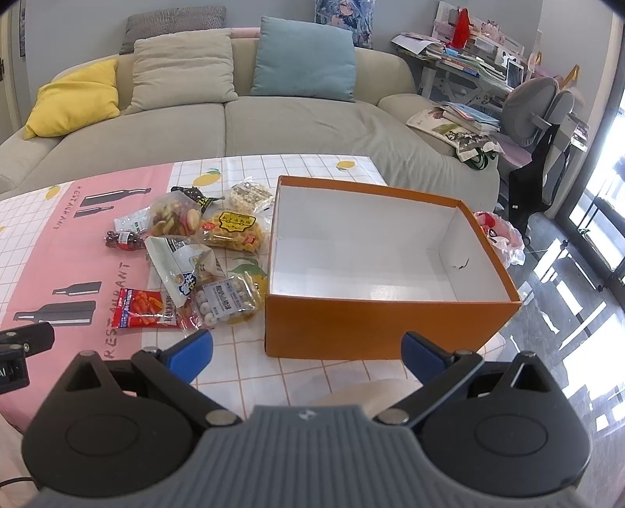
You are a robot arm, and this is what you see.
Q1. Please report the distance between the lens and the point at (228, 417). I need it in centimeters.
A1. 5.5

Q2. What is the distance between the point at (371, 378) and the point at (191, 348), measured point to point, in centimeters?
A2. 27.1

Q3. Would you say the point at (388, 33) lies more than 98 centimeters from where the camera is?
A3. yes

